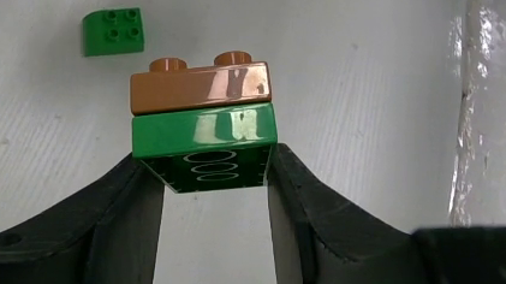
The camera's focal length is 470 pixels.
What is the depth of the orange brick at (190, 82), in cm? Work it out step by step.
Physical size ~ 3.1 cm
Opposite edges: (131, 88), (268, 75)
Size in the image = sqrt((268 - 131)**2 + (88 - 75)**2) = 138 px
Distance from the camera = focal length * physical size / size in the image = 470 * 3.1 / 138 = 10.6 cm
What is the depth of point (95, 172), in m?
0.354
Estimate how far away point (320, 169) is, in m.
0.395
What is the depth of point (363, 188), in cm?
39.8
